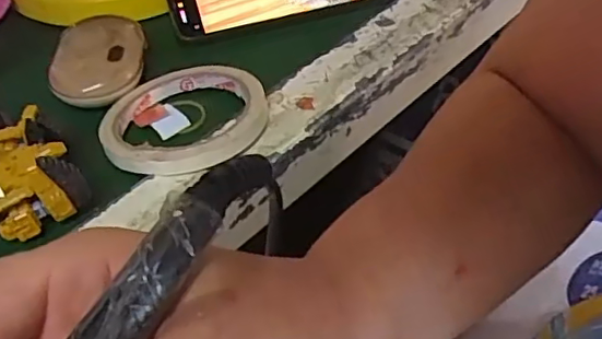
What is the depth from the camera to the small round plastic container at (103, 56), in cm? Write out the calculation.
Opposite edges: (49, 66), (144, 66)
Real size across the line of sight ≈ 6.4 cm
Apparent size = 144 - 49 = 95 px
Focal length ≈ 630 px
Depth = focal length * real size / apparent size = 630 * 6.4 / 95 = 42.4 cm
